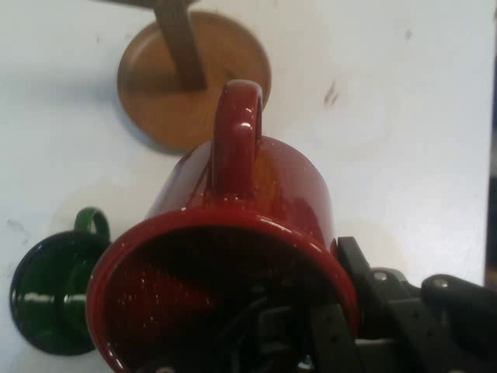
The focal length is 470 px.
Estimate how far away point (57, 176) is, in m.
0.449
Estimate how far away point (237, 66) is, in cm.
45.6
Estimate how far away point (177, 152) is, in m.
0.452
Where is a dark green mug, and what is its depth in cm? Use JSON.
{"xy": [52, 273], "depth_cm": 38.8}
